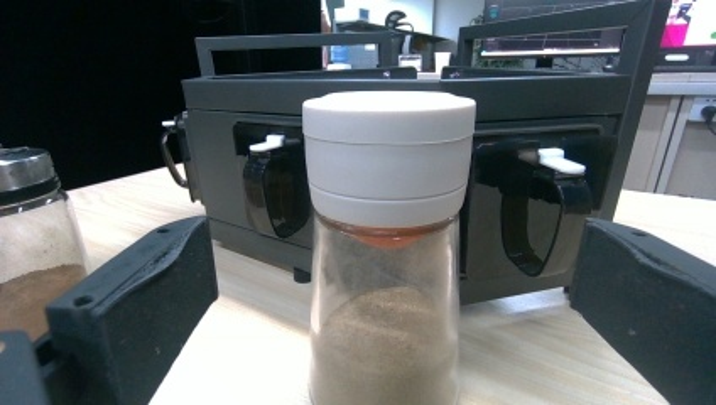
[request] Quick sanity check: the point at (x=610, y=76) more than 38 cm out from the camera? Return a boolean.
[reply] false
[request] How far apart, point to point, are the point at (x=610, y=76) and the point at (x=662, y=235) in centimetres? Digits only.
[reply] 22.0
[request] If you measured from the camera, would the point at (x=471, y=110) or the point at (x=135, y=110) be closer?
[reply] point at (x=471, y=110)
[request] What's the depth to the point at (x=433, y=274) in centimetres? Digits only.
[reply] 12.6
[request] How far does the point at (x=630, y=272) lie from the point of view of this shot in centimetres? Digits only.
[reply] 7.6
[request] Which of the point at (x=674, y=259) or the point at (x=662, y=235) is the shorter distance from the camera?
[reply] point at (x=674, y=259)
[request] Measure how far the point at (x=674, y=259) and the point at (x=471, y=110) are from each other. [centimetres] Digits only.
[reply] 6.3
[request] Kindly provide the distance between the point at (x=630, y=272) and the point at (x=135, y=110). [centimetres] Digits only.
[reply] 157.0
